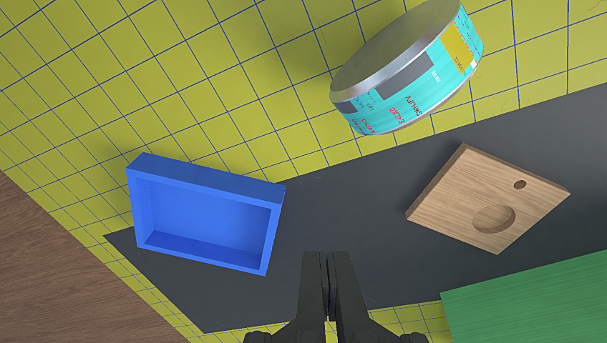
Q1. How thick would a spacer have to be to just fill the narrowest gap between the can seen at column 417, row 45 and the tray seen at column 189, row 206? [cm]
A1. 10.3

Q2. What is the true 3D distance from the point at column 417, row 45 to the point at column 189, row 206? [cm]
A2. 26.1

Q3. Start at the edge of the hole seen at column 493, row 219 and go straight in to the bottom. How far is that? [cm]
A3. 0.7

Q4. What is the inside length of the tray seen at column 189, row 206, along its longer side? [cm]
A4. 12.5

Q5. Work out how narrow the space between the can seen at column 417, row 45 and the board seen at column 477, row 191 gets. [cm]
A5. 7.9

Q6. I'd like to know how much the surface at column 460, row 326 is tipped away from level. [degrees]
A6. 90

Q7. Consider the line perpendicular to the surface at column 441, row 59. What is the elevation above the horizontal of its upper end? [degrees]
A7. 64

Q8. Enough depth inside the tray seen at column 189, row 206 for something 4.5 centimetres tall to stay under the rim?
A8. No.

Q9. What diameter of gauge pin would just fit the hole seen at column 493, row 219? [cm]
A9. 3.6

